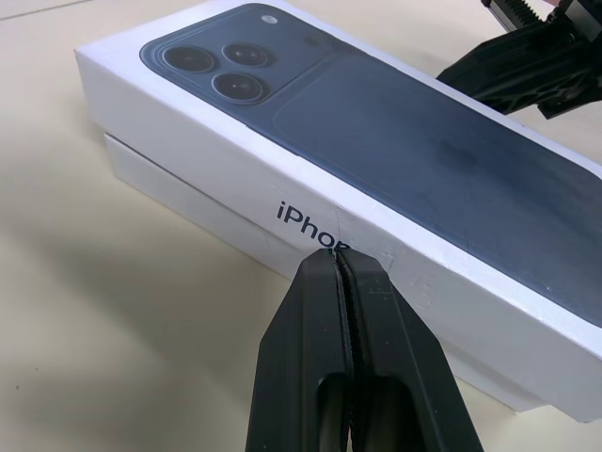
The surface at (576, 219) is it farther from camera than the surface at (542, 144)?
no

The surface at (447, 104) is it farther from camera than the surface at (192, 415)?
yes

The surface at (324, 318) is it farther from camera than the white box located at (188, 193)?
no

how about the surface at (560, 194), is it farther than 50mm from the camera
yes

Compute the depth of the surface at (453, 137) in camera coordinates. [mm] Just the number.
123

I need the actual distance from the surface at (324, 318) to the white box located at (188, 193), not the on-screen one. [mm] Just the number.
71

